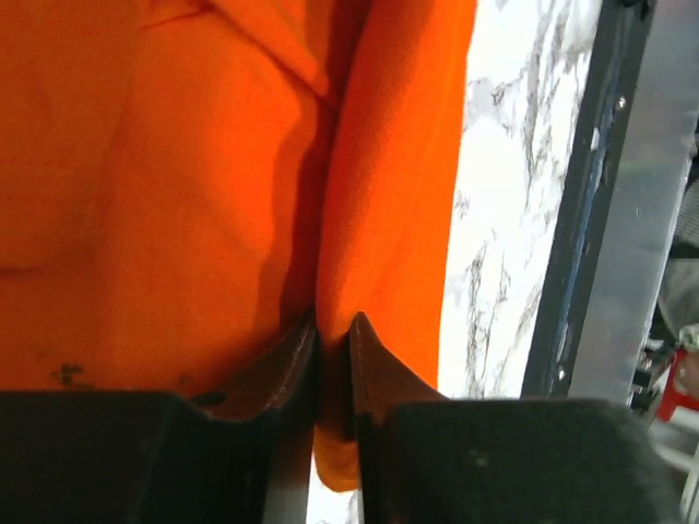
> how far left-right is the orange fabric near (222, 166) relative to the hand
Reply in plain English.
About 2.7 cm to the left.
> How far to go forward till I'm level with the orange fabric near (222, 166)? Reply in plain English.
About 0.9 cm along the axis.
